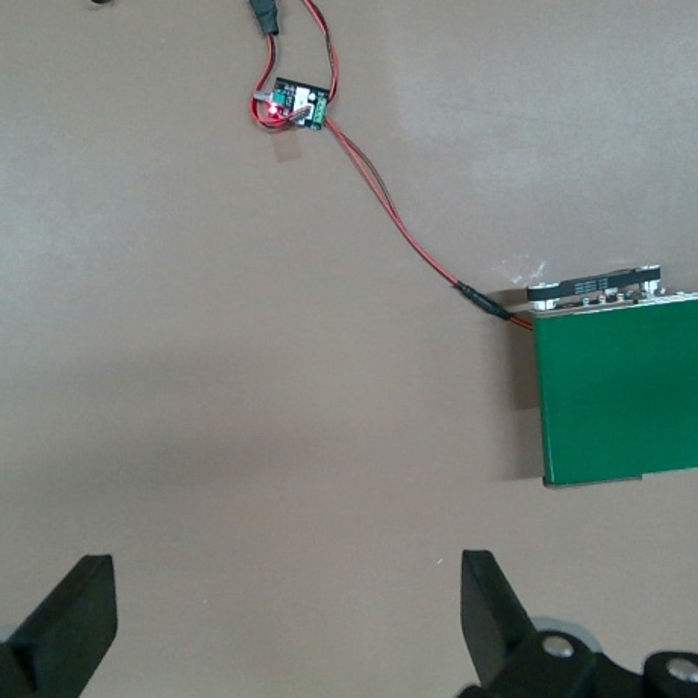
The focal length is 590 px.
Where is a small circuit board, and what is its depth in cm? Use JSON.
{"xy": [291, 96], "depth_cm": 51.3}
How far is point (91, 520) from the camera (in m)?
0.60
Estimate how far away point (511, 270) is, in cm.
54.6
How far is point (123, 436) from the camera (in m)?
0.59
